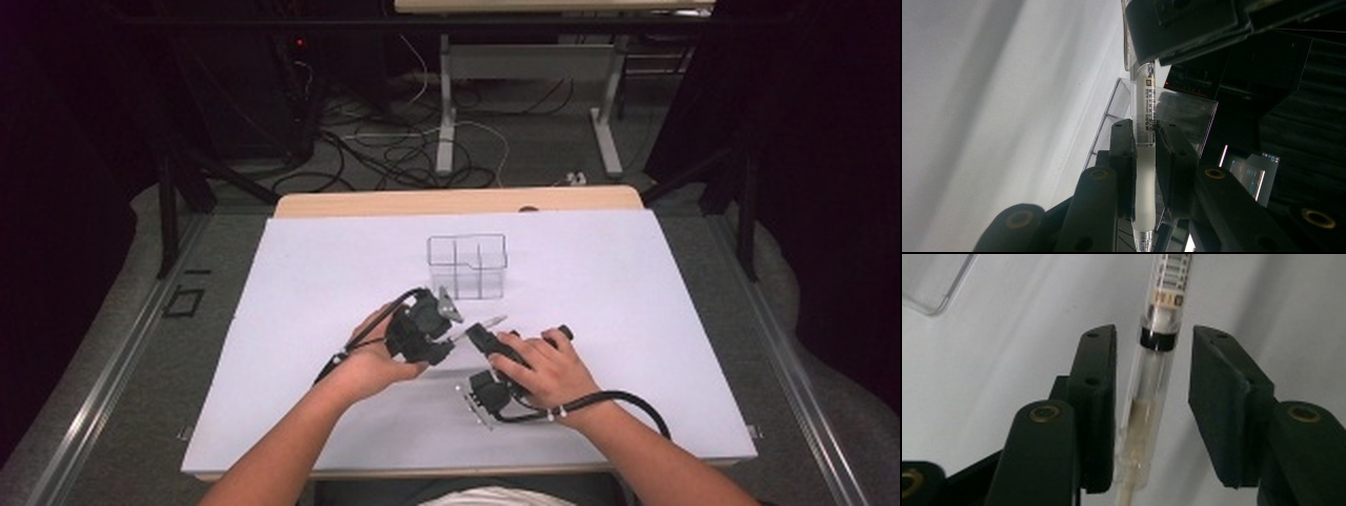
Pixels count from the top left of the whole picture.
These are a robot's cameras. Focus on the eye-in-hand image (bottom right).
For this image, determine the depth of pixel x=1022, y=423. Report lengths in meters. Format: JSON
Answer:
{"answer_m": 0.07}
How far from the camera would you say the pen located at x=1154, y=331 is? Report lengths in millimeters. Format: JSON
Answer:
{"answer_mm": 101}
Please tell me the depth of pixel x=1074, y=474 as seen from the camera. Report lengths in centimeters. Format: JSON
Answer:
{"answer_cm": 6}
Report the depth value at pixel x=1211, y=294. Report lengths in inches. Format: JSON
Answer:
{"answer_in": 7}
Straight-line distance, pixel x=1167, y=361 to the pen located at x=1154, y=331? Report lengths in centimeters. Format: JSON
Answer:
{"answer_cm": 1}
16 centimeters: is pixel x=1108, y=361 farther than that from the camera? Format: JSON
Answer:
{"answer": false}
